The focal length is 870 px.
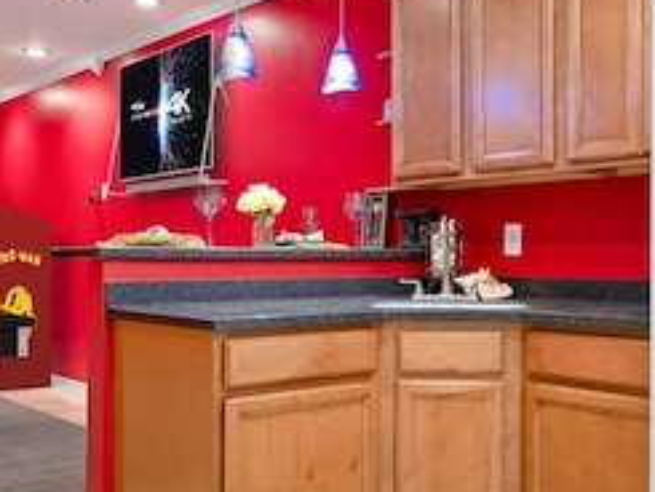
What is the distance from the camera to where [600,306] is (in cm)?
307

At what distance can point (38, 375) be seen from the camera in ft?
22.8

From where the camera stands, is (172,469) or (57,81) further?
(57,81)

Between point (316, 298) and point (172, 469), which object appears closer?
point (172, 469)

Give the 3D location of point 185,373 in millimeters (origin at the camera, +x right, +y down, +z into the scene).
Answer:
(-408, 369, 2502)

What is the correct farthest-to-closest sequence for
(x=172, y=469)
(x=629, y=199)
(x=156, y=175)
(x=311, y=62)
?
(x=156, y=175) → (x=311, y=62) → (x=629, y=199) → (x=172, y=469)

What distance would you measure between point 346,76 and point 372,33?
791 mm

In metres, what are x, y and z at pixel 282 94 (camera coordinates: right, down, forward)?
(-0.24, -0.82, 4.76)

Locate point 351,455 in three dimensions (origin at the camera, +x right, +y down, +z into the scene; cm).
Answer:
(8, 66, 270)

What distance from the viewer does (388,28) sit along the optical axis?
404cm

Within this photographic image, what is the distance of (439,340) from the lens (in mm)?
2757

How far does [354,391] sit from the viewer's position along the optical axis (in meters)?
2.71

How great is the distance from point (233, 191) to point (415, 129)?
1983mm

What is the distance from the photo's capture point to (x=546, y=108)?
297 cm

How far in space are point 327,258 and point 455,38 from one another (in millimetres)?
952

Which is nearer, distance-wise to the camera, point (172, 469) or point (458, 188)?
point (172, 469)

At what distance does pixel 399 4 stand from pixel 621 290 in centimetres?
143

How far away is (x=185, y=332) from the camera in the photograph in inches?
98.4

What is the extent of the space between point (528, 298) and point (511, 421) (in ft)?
2.52

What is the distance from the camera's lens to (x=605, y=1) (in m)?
2.81

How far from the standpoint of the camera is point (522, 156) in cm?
302

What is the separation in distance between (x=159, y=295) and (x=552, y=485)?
138cm

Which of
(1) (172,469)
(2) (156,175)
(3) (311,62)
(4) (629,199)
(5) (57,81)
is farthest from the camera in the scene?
(5) (57,81)
